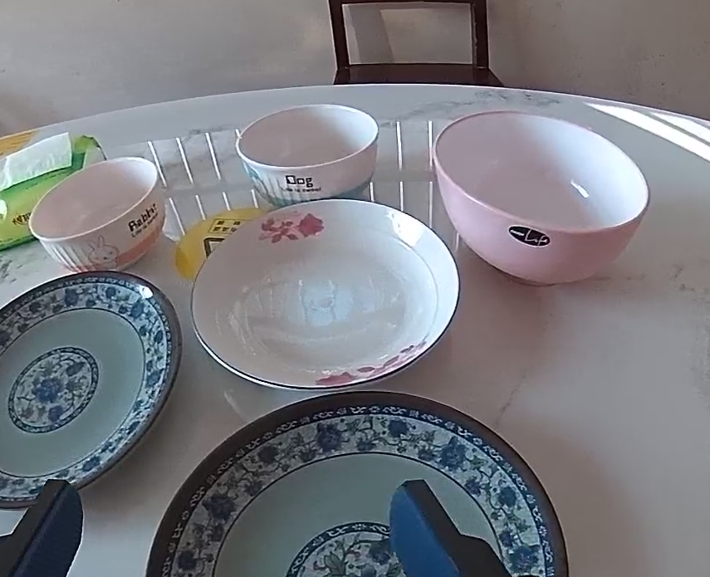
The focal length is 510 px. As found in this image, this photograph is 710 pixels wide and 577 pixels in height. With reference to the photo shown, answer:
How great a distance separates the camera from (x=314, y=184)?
0.372m

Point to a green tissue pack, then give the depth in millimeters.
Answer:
(21, 187), 406 millimeters

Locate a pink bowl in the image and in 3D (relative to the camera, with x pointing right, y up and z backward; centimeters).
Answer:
(540, 196), at (14.7, 7.4, -38.0)

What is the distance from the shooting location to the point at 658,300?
0.339m

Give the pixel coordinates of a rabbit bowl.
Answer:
(99, 212)

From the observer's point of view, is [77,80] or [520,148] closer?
[520,148]

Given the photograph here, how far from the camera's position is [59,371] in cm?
30.8

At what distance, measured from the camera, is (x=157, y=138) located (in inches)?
22.18

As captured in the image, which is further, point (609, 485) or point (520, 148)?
point (520, 148)

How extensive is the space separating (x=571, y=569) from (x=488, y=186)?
26.7 cm

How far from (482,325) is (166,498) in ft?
0.725

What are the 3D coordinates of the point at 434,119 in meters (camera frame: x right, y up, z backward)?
(0.093, 0.184, -0.539)

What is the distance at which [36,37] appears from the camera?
1.019 m

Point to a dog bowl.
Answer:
(308, 154)

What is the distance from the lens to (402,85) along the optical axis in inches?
24.01

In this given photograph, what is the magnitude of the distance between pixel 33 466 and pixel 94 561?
0.253 ft

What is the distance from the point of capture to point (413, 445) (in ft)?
0.840

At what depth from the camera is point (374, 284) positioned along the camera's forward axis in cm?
35.5

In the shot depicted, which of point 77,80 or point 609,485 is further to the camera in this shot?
point 77,80

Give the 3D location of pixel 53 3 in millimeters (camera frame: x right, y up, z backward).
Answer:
(-681, 743, -964)

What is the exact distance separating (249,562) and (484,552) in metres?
0.171
